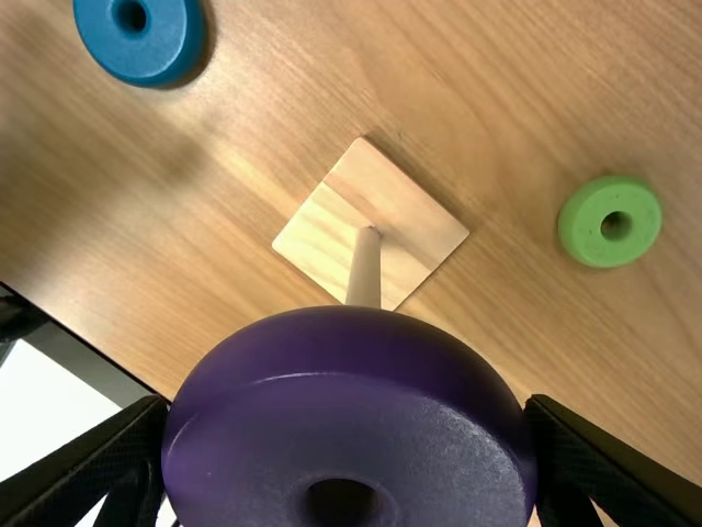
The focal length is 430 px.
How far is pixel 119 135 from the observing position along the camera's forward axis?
25.9 centimetres

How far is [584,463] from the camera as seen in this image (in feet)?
0.230

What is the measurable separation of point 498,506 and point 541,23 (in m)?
0.236

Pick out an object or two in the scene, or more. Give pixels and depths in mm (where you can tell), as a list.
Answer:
- peg [365,269]: 193 mm
- purple ring [349,406]

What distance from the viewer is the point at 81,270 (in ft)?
0.963

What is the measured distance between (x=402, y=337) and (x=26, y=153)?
29.7cm

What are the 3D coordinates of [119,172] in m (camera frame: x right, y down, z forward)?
(-0.142, -0.059, 0.267)

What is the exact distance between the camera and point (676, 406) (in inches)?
11.56

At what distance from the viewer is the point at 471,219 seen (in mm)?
260

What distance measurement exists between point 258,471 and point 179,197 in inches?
8.89

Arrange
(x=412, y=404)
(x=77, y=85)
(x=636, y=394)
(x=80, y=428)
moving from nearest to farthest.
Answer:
(x=412, y=404)
(x=77, y=85)
(x=636, y=394)
(x=80, y=428)

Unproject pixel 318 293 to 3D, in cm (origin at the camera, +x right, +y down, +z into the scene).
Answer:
(-1.7, 1.9, 28.4)

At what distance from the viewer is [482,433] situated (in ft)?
0.235

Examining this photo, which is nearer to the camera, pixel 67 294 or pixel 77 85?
pixel 77 85

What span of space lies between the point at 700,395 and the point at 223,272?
0.337 metres

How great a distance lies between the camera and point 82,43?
0.243 meters

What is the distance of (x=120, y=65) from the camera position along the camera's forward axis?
0.227 m

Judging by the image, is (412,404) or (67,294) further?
(67,294)
